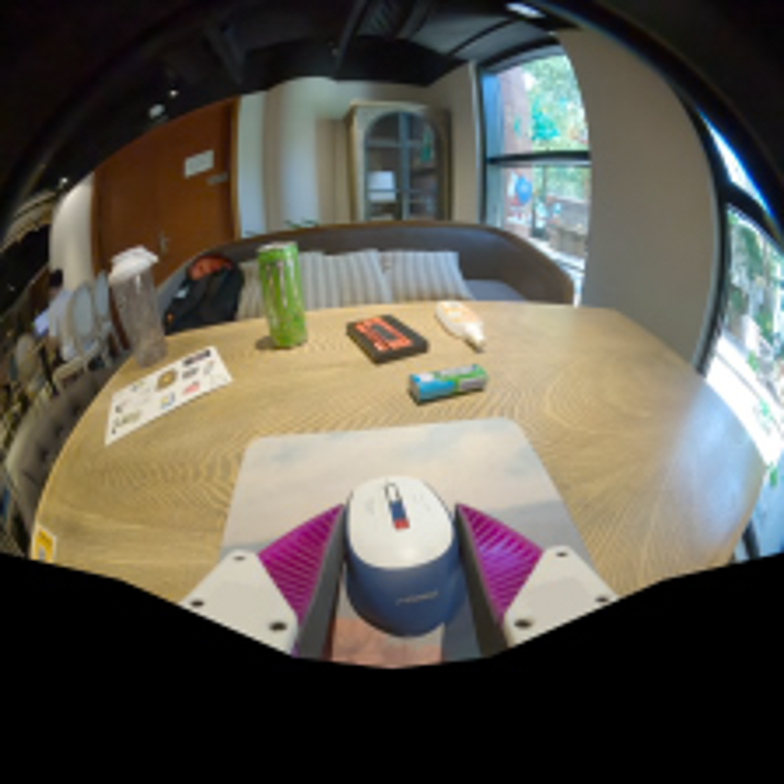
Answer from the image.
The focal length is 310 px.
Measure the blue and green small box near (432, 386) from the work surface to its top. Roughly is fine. It stands 0.02 metres high.
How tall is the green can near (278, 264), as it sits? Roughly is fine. Its top is 0.14 metres up.
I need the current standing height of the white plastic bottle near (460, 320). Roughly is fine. It's 0.02 metres tall.
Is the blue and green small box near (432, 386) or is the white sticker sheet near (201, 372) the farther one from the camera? The white sticker sheet lies farther out.
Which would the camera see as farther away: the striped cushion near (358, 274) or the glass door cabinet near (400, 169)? The glass door cabinet, by depth.
